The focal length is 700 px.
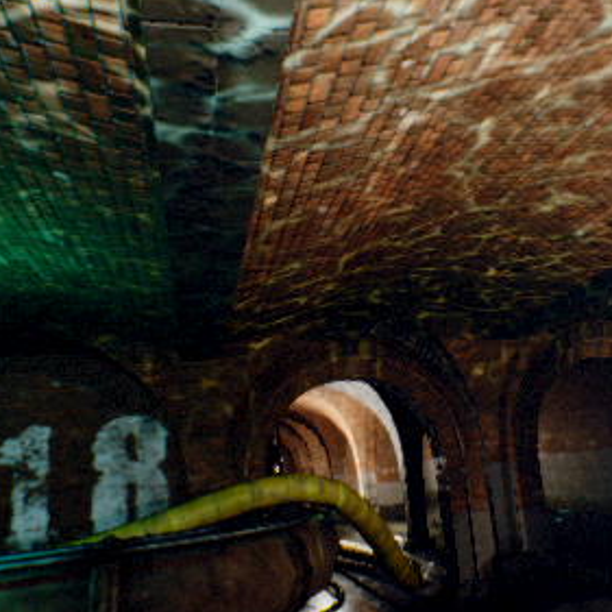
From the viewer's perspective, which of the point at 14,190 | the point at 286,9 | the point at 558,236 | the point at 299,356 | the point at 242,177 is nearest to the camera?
the point at 286,9

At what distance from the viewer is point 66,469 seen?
11.5 m

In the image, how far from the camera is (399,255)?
25.8ft

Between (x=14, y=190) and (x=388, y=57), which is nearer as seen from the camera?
(x=388, y=57)

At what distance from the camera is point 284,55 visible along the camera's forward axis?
2.97 meters

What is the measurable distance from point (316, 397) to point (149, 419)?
33.1 ft

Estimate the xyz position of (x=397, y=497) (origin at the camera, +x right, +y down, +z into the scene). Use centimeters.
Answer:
(445, 870, 3218)

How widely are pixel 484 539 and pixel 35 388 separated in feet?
25.4

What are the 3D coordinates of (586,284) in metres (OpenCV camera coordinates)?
(3.64, -0.29, 8.49)

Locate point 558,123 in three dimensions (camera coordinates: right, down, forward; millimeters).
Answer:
(1844, -1330, 4751)

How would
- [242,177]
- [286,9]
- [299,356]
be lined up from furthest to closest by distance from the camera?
[299,356] → [242,177] → [286,9]

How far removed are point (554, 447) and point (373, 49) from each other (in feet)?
60.3

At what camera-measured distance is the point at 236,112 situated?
3.45 m

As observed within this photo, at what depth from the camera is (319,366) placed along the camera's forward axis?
12.3 meters

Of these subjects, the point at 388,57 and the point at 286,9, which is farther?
the point at 388,57

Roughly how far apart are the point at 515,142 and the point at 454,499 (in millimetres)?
8582

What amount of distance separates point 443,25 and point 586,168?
2836 millimetres

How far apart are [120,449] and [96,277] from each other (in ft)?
16.7

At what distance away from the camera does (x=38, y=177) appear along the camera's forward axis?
16.0 feet

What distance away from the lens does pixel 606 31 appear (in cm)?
364

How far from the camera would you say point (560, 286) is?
8774 millimetres

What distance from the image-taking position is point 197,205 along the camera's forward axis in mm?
4650

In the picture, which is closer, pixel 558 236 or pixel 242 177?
pixel 242 177
